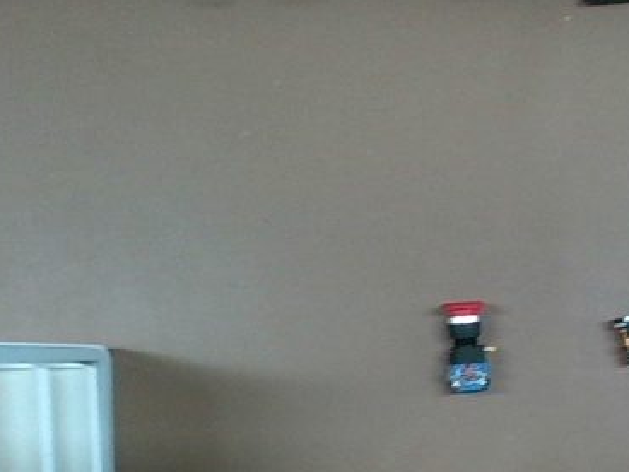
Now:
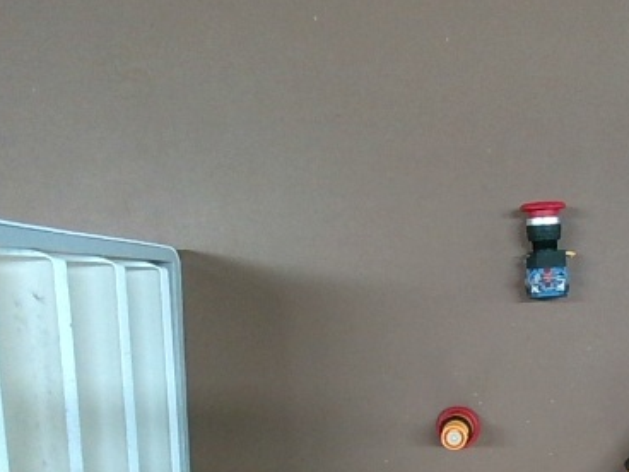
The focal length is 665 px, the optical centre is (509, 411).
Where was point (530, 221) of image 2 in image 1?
[451, 320]
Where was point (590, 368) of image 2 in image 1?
[513, 457]
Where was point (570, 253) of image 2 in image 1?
[489, 349]
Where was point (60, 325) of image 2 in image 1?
out of view
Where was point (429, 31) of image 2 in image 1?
[354, 146]
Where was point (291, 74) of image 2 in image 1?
[222, 184]
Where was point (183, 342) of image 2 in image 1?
[112, 438]
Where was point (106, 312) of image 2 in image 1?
[28, 415]
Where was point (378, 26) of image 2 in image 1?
[305, 141]
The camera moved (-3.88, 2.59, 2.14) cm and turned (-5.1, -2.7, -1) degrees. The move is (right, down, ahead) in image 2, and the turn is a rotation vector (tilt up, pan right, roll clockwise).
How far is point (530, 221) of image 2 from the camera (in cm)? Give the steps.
Match in image 1: (451, 320)
Lens distortion: small
Corrected for the turn = (451, 320) rotated by (5.1, 2.7, 1) degrees = (484, 258)
Parallax in x = 484 - 530 = -46 px
Pixels from centre = 484 - 509 = -25 px
Depth = (focal length · move right - pixels from centre · move ahead) / parallax = (665 · (-3.88) - (-25) · 2.14) / (-46) = (-2580.2 - (-53.5)) / (-46) = -2526.7 / (-46) = 54.9 cm
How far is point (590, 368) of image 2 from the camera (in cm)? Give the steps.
Match in image 1: (513, 457)
Lens distortion: small
Corrected for the turn = (513, 457) rotated by (5.1, 2.7, 1) degrees = (544, 398)
Parallax in x = 544 - 590 = -46 px
Pixels from centre = 544 - 509 = 35 px
Depth = (focal length · move right - pixels from centre · move ahead) / parallax = (665 · (-3.88) - 35 · 2.14) / (-46) = (-2580.2 - 74.9) / (-46) = -2655.1 / (-46) = 57.7 cm
